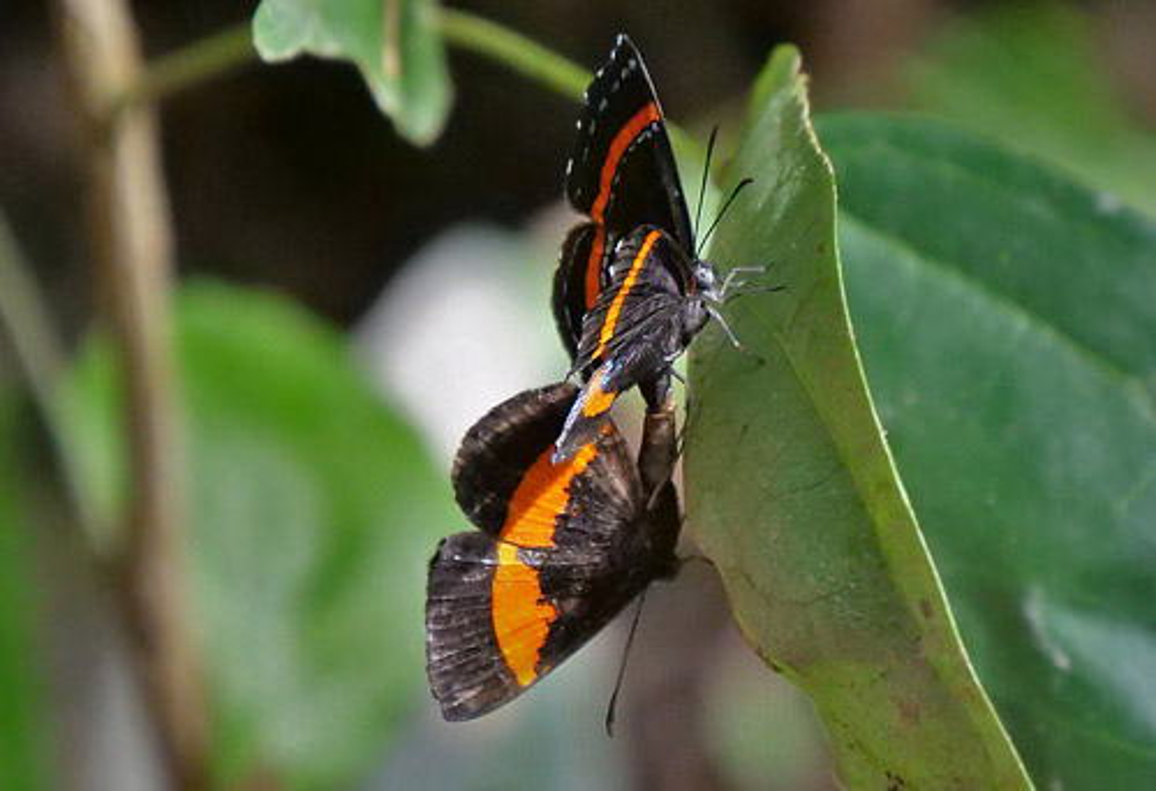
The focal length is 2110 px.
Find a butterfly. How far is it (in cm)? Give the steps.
Pixel: (627, 253)
Opposite edges: (572, 456), (632, 45)
Apparent span = sqrt((632 - 572)^2 + (456 - 45)^2) = 415 px
Physical span ≈ 2.8 cm
Depth = focal length * physical span / apparent span = 2110 * 2.8 / 415 = 14.2 cm
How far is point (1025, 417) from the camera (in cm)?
14.3
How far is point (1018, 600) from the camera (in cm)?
13.9
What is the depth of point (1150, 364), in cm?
14.6
